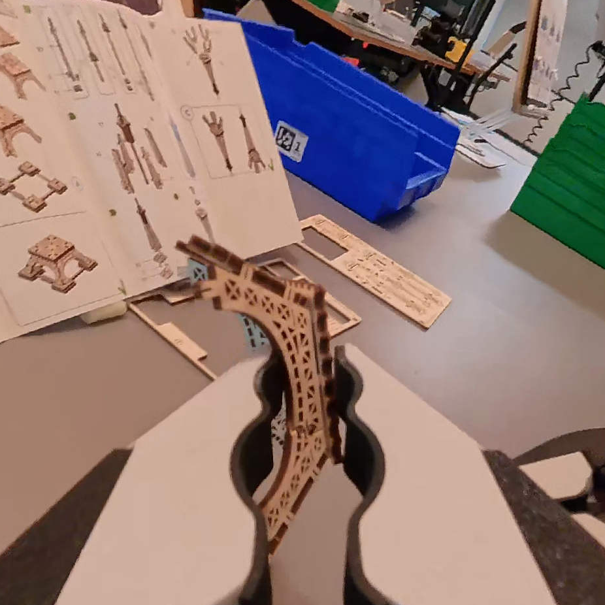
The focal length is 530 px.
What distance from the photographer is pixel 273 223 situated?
44.1 centimetres

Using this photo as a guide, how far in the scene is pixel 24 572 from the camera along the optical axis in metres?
0.068

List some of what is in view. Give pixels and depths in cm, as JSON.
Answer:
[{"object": "lattice arch leg", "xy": [294, 395], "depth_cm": 12.5}]

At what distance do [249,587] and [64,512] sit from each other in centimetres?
3.4

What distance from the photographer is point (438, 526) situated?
75mm

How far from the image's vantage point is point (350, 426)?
10.2cm

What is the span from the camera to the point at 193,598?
63 mm

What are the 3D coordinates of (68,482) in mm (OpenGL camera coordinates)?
(-99, -78, -215)

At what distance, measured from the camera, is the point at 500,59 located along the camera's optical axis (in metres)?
4.974

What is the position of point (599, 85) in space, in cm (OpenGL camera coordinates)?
(197.7, 136.6, -379.4)

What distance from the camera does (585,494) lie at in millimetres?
224

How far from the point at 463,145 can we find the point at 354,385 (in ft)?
4.407

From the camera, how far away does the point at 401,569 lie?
0.221 ft
